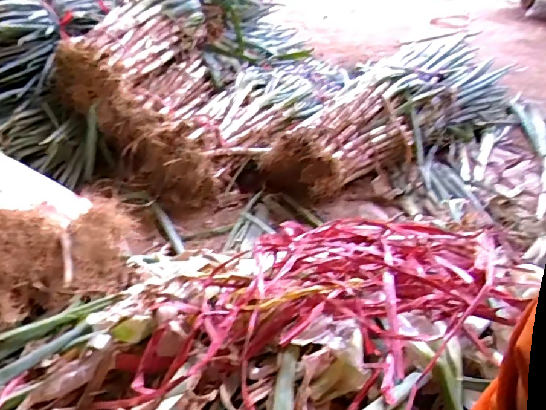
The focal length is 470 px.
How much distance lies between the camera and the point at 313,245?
753 mm

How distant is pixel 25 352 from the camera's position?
805 millimetres

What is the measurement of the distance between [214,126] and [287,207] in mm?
289

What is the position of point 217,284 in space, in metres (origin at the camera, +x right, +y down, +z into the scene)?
(-0.085, 0.122, 0.723)

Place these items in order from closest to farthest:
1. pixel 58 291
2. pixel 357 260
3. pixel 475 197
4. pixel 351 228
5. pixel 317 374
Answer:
pixel 317 374
pixel 357 260
pixel 351 228
pixel 58 291
pixel 475 197

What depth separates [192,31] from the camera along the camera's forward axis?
1448 millimetres

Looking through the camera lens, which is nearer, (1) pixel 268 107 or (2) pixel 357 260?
(2) pixel 357 260

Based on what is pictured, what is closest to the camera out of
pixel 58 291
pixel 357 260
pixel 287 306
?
pixel 287 306

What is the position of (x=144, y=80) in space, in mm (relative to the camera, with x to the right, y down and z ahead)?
(-366, -356, 1339)

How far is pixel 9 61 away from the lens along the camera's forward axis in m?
1.276

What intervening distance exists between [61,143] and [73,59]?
0.219 metres

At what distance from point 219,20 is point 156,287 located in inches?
39.56

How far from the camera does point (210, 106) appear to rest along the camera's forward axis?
1.253 metres

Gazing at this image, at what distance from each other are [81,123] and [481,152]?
110.3 centimetres

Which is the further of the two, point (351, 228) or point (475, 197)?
point (475, 197)

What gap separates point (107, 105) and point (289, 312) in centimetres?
89.1

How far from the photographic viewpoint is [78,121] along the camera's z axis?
49.27 inches

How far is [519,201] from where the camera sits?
1.135 m

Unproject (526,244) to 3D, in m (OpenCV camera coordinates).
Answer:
(0.520, 0.080, 0.964)

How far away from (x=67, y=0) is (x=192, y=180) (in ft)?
2.406

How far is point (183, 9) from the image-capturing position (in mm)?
1421

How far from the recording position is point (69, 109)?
129.9 centimetres

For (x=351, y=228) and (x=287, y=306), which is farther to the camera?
(x=351, y=228)
